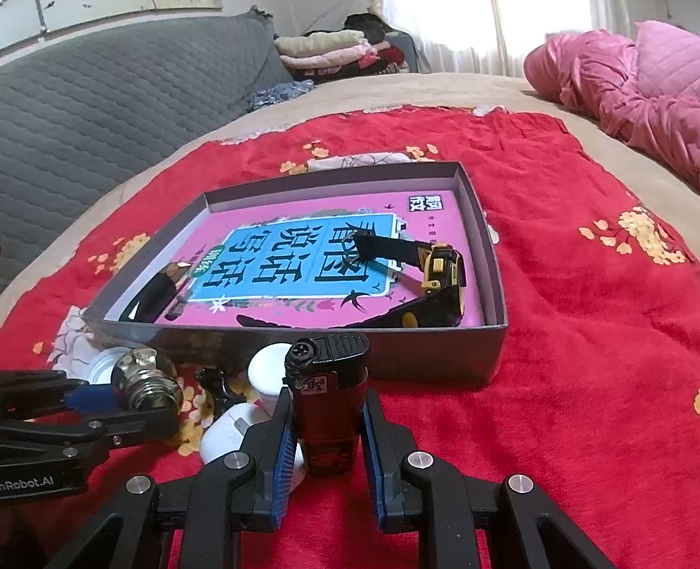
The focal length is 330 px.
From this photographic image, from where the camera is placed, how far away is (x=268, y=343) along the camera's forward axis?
16.2 cm

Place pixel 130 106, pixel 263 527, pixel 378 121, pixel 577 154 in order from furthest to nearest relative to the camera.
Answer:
pixel 130 106, pixel 378 121, pixel 577 154, pixel 263 527

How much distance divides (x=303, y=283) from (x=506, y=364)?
144 millimetres

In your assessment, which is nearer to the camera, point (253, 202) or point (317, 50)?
point (253, 202)

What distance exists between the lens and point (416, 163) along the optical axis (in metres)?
0.311

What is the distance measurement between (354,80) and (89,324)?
167.5 cm

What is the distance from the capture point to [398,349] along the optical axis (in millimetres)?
147

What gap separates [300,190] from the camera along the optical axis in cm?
35.0

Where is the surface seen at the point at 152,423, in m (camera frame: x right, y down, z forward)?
(-0.099, 0.069, 0.133)

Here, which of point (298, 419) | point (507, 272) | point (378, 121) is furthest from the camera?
point (378, 121)

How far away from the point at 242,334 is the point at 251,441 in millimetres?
85

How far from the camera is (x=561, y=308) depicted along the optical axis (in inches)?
7.42

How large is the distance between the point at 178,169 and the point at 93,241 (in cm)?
28.0

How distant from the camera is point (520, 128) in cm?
45.7

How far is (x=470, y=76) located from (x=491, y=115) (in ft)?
3.438

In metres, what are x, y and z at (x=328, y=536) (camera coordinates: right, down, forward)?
(-0.007, 0.103, 0.105)

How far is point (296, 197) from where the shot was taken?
0.354 meters

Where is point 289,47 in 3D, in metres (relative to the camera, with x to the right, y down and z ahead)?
(-0.326, -1.406, 1.537)

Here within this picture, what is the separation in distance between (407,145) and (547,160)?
0.198 meters

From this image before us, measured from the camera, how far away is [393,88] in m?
1.056

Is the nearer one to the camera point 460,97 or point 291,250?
point 291,250

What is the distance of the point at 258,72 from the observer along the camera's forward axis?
135.0cm

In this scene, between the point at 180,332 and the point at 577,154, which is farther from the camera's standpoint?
the point at 577,154
